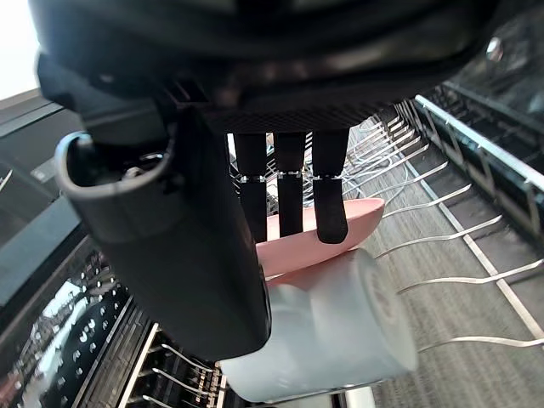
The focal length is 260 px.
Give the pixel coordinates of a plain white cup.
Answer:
[335,327]

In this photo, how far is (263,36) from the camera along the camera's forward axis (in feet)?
0.137

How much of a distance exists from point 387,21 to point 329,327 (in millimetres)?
126

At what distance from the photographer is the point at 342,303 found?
125 mm

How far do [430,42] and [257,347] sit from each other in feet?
0.286

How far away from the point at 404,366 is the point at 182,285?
0.426 feet

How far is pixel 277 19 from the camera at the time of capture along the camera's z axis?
40mm

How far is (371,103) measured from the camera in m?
0.058

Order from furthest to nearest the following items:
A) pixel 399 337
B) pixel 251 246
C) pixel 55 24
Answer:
1. pixel 399 337
2. pixel 251 246
3. pixel 55 24

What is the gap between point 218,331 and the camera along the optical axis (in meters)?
0.068

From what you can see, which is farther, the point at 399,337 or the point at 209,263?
the point at 399,337

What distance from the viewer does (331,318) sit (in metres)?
0.128

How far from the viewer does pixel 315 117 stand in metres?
0.071

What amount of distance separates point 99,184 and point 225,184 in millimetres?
23

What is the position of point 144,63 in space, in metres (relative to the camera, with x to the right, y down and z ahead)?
(-0.021, -0.024, 0.042)

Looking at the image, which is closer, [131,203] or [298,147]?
[131,203]

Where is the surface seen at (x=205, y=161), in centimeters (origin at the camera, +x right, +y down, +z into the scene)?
(-1.4, -0.9, 5.1)

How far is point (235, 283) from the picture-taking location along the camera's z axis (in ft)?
0.203
